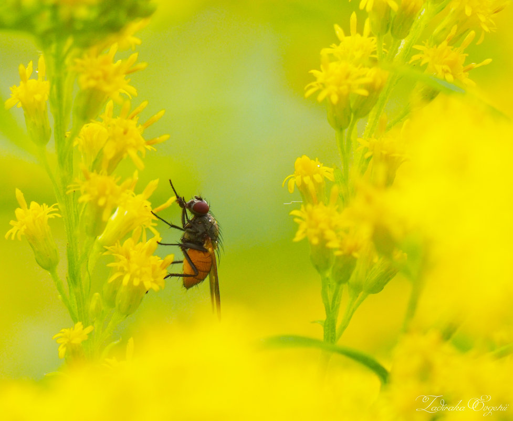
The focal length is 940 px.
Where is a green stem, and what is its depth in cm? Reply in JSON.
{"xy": [66, 170], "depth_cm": 6.8}
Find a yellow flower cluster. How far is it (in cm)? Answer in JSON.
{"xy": [97, 176], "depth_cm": 6.8}
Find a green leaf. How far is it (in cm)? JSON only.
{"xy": [329, 349], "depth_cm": 6.1}
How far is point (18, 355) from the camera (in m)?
0.102
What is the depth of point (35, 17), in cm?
5.9
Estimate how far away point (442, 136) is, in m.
0.061
